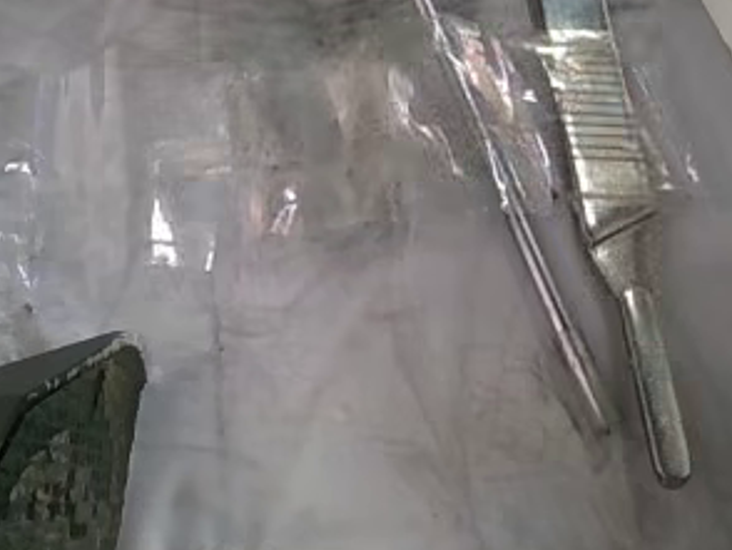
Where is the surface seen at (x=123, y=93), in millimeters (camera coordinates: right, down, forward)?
(-32, -25, 131)

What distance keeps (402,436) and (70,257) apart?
45mm

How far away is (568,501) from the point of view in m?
0.094

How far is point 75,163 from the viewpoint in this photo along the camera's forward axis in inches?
4.84

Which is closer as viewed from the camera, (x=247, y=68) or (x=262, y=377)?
(x=262, y=377)

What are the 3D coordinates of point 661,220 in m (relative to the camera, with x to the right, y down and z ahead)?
(0.035, -0.007, 0.115)

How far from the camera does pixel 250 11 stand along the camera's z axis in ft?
0.469

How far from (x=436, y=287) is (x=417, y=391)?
0.014m

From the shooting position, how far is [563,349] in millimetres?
105

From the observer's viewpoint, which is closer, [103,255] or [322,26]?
[103,255]

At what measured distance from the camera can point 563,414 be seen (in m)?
0.100

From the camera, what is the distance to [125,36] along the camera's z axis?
14.0 centimetres

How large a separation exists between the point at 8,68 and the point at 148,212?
0.119 ft

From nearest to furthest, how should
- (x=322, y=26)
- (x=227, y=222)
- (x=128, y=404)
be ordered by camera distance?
(x=128, y=404) → (x=227, y=222) → (x=322, y=26)

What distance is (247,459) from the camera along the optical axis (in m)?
0.098

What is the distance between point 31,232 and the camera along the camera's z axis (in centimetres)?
11.7

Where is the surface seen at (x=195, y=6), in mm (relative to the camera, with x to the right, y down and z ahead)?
(-25, -40, 145)

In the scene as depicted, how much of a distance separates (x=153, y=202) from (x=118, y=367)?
0.030m

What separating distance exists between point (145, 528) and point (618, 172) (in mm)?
69

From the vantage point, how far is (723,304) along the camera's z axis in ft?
0.351

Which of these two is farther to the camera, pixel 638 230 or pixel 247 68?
pixel 247 68

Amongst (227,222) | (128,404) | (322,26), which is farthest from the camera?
(322,26)
